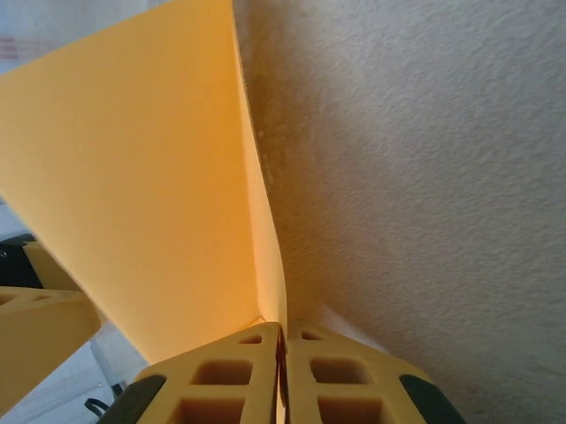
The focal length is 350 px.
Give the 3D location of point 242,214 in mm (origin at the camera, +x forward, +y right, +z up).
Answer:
(115, -13, -1)

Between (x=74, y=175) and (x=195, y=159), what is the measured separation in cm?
4.2

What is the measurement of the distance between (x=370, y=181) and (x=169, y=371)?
0.191 ft

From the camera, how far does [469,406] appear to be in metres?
0.075

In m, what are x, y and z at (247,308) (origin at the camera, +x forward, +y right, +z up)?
(0.126, -0.012, -0.036)

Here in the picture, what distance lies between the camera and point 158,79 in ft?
0.339

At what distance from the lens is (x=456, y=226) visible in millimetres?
68

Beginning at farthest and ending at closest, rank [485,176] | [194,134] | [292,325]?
[194,134] > [292,325] > [485,176]

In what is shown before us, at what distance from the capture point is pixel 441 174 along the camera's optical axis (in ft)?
0.221

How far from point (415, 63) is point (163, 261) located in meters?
0.099

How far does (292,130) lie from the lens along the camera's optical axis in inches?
3.81

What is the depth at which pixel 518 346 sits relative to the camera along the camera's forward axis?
64mm

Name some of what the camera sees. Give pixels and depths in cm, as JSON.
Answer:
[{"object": "paper plane", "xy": [149, 194], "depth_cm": 11.5}]

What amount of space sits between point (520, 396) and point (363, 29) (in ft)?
0.260

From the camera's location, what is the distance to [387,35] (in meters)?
0.069

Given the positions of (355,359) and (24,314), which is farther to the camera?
(24,314)

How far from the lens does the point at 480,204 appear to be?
63 mm

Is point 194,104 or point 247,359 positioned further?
point 194,104
